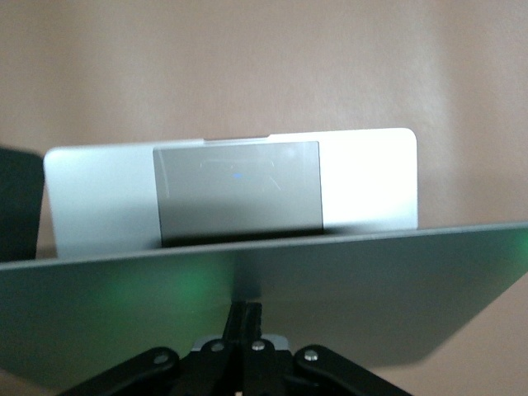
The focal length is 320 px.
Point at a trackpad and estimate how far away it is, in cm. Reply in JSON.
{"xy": [237, 190], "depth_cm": 26.3}
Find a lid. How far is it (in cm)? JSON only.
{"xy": [396, 280], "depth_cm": 16.1}
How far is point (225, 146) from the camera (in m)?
0.260
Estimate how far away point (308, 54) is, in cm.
26.3
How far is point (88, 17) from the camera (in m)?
0.249
